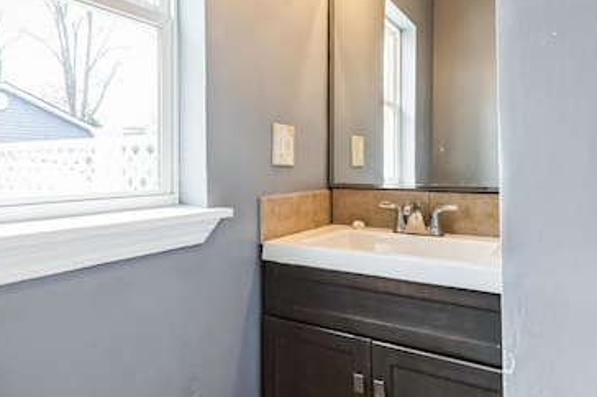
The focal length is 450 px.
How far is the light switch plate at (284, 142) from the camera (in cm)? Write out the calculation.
Edge pixels: (283, 124), (282, 167)
Real size ≈ 14.6 cm
Apparent size = sqrt((283 - 282)^2 + (167 - 124)^2) = 43 px
Distance from the camera = focal length * real size / apparent size = 450 * 14.6 / 43 = 152.8 cm
